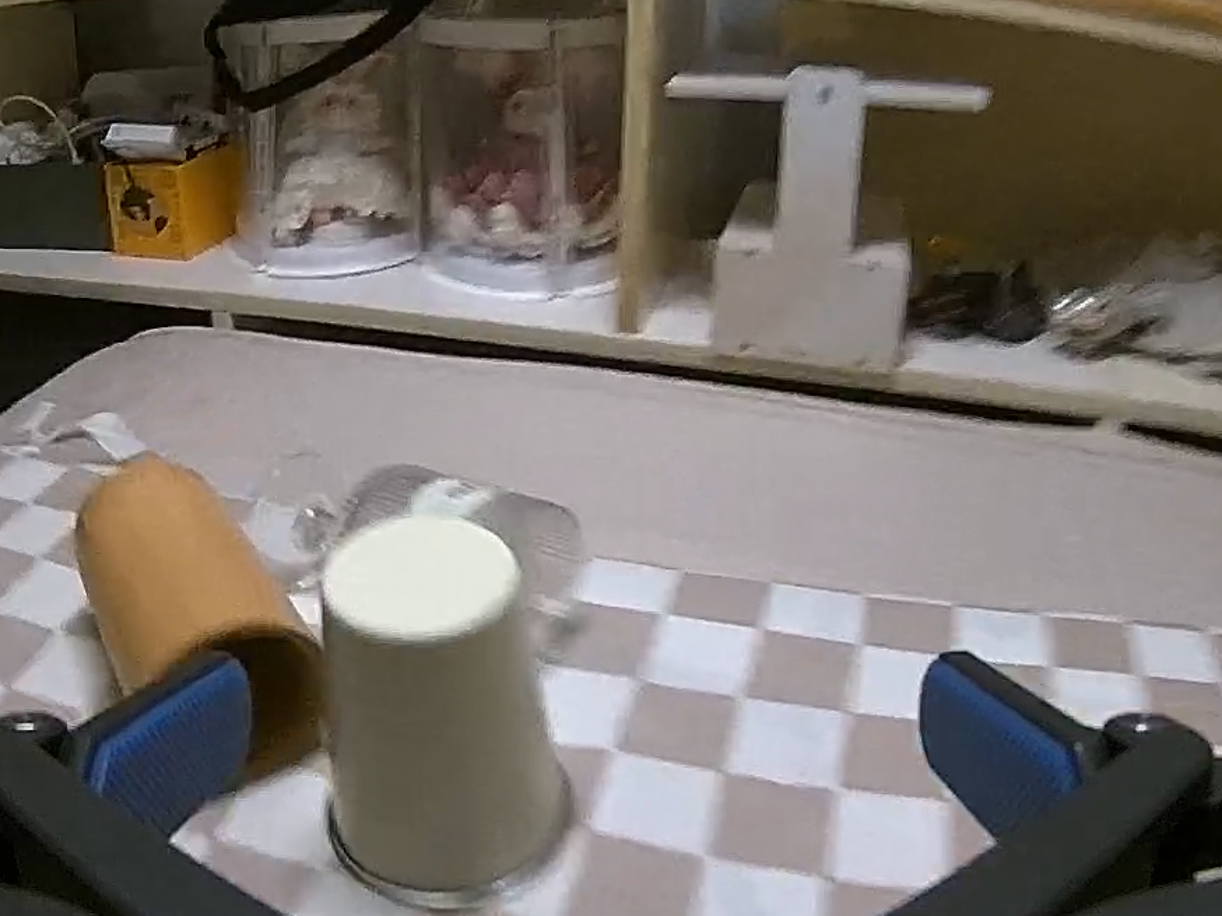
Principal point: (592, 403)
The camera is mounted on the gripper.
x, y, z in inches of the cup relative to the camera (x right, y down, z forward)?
(-1.7, 3.4, 10.7)
